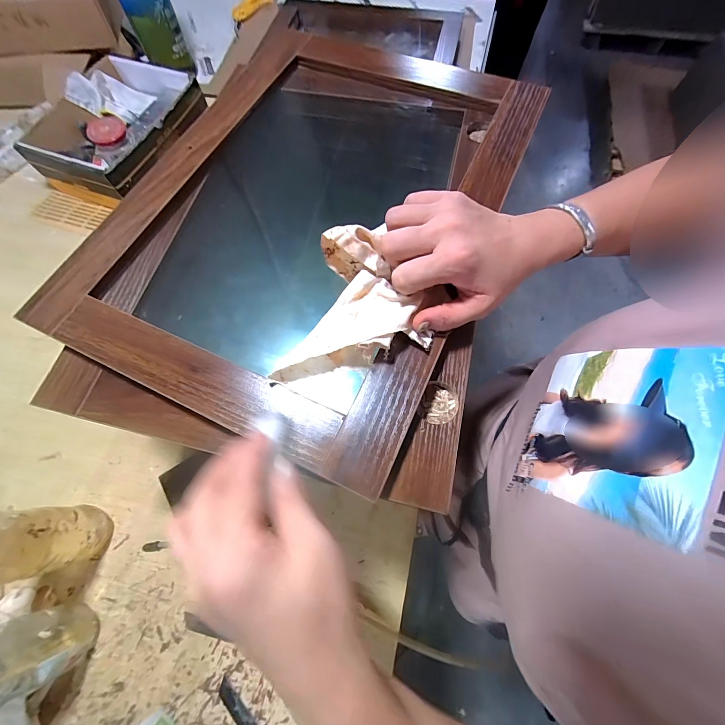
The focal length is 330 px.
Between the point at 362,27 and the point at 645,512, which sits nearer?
the point at 645,512

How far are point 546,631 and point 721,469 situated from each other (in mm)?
128

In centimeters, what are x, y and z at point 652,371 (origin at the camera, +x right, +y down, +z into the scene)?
(17.6, 0.5, 19.9)

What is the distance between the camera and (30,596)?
0.430 meters

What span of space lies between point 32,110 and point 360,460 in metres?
1.174

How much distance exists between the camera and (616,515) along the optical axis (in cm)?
17.9

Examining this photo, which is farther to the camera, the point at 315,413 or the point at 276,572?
the point at 315,413

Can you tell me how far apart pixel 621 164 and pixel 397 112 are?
7.606 feet

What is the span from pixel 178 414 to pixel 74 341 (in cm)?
11.2

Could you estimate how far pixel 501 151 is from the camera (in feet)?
1.105

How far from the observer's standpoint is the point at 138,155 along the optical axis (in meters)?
0.639

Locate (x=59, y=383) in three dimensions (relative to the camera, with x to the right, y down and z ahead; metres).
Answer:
(-0.256, 0.018, 0.277)

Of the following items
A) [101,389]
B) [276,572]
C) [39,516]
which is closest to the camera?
[276,572]

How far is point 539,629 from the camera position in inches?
7.66

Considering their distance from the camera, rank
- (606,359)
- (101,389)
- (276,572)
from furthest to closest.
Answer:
(101,389)
(606,359)
(276,572)

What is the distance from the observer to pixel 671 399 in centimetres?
18.4

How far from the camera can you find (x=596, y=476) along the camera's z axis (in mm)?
197

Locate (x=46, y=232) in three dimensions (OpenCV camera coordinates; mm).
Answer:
(-662, -273, 688)

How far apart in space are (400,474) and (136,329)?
0.812 ft

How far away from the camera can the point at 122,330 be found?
10.90 inches

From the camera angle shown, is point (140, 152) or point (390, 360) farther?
point (140, 152)

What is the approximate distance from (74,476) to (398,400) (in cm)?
54.3

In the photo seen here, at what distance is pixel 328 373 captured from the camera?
0.257m
